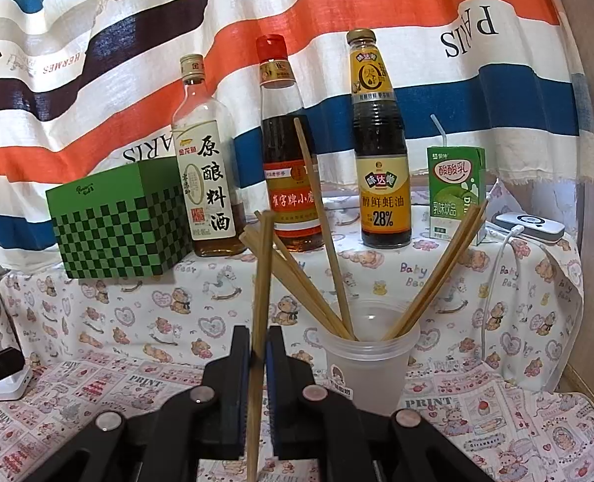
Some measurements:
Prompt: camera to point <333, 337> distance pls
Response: 24.7 centimeters

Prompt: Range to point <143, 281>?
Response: 34.4 centimeters

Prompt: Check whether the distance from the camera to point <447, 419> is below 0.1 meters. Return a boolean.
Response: false

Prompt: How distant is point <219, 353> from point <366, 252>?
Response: 22.3 centimeters

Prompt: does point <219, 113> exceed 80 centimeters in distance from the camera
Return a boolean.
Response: false

